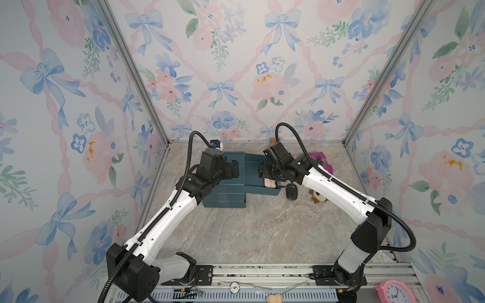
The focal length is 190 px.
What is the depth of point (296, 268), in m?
0.790
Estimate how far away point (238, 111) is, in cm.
110.4
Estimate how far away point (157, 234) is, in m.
0.431
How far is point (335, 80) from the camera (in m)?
0.961
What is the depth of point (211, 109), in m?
1.086
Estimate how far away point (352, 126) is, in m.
1.164
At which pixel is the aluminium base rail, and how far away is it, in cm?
(296, 278), 76.7 cm
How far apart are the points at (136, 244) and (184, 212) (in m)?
0.121
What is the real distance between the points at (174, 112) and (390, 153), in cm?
115.7
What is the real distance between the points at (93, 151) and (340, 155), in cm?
122.7
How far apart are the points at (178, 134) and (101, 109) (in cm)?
54.5
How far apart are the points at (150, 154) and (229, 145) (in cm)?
46.6
